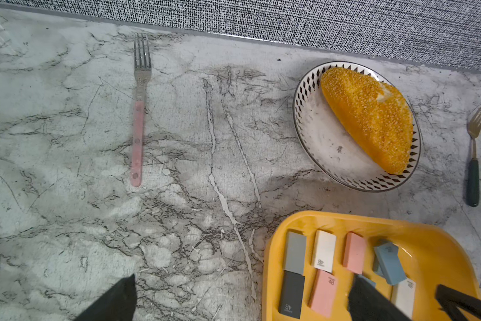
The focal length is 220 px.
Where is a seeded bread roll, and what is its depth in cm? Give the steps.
Position in the image: (369, 106)
Opposite edges: (336, 67), (408, 153)
Span in pixels = √((408 − 336)² + (153 − 67)²) = 112 px
True span ≈ 14.6 cm
Distance from the camera = focal length × true span / span in pixels = 220 × 14.6 / 112 = 28.7 cm
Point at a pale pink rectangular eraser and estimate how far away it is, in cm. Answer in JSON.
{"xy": [325, 283], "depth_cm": 26.8}
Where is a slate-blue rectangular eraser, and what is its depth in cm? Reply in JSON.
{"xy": [386, 252], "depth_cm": 29.0}
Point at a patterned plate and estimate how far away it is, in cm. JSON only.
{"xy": [332, 148], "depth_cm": 33.6}
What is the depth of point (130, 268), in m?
0.25
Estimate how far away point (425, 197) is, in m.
0.34
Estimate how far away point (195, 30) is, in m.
0.40
